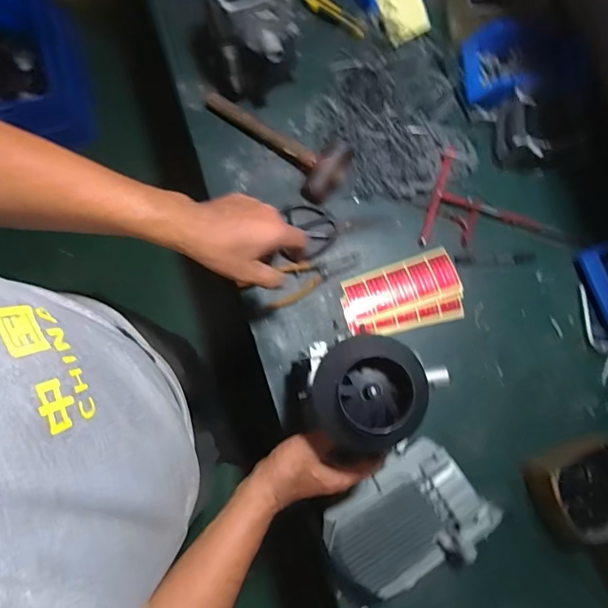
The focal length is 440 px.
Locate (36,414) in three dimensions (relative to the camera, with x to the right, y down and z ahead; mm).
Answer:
(-129, 53, 211)

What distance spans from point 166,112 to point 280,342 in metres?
0.97

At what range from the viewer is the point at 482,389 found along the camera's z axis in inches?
29.00

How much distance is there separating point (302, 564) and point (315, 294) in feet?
3.47

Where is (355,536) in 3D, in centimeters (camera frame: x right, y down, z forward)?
(6.8, 30.7, 57.8)

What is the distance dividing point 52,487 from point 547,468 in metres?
0.66

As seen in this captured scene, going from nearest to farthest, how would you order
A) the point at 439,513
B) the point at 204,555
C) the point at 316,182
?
the point at 204,555
the point at 439,513
the point at 316,182

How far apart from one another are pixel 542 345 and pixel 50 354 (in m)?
0.73

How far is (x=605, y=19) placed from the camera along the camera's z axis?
2.330 ft

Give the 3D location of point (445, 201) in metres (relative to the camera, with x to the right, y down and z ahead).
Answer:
(0.245, -0.177, 0.758)

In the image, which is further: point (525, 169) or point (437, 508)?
point (525, 169)

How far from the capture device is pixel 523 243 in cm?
75.5

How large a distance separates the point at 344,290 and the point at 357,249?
7.8 centimetres

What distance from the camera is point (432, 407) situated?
2.452ft

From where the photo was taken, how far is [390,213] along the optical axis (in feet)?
2.50

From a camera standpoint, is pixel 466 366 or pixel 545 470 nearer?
pixel 545 470

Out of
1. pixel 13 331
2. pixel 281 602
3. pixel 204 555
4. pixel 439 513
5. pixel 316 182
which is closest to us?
pixel 13 331

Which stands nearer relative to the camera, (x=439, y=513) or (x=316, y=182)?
(x=439, y=513)

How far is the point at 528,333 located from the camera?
738 millimetres

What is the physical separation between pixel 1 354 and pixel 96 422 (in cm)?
6.8

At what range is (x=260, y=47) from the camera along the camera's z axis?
637 millimetres

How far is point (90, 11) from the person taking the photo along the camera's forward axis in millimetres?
1182

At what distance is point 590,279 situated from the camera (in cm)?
72.8
